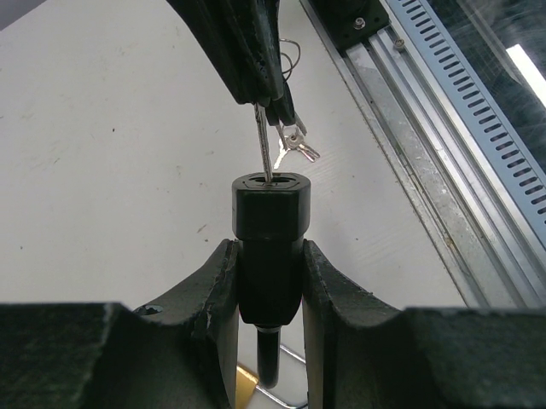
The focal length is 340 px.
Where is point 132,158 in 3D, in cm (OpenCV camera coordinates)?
(-19.5, -6.8, 46.1)

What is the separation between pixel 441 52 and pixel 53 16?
1.975 feet

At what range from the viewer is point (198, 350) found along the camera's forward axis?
0.190ft

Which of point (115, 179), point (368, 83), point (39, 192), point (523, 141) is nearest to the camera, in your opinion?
point (523, 141)

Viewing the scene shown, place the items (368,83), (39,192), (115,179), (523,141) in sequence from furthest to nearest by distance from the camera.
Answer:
(39,192) > (115,179) > (368,83) > (523,141)

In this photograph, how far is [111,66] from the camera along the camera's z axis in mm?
500

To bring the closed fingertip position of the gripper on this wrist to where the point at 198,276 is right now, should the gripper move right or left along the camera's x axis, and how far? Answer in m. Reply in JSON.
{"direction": "left", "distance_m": 0.022}

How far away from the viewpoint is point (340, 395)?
65 millimetres

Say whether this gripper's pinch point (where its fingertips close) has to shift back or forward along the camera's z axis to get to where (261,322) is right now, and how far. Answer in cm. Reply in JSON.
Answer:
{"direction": "back", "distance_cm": 3.3}

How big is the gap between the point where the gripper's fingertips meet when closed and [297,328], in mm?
246

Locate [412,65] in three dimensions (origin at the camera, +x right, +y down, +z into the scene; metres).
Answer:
(0.162, -0.166, 0.387)

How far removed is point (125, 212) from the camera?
0.448 metres

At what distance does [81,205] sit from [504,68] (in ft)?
1.820

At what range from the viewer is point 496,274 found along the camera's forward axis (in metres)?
0.329

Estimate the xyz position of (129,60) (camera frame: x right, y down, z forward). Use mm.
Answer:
(-214, -219, 493)

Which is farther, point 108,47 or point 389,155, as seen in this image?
point 108,47

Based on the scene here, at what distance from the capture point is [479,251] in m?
0.337

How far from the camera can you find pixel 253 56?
0.109 metres

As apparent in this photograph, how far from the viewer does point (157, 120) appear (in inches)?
18.17

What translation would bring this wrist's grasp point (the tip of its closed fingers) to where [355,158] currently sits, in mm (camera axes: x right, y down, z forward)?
(94, -75, 233)

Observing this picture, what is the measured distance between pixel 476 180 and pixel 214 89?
334 mm

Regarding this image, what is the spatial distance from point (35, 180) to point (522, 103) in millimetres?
644

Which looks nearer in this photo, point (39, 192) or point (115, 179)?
point (115, 179)

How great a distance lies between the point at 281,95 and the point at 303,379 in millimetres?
322

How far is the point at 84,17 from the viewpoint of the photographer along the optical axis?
0.533 metres

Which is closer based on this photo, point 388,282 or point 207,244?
point 388,282

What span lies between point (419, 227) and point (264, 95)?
28.3 cm
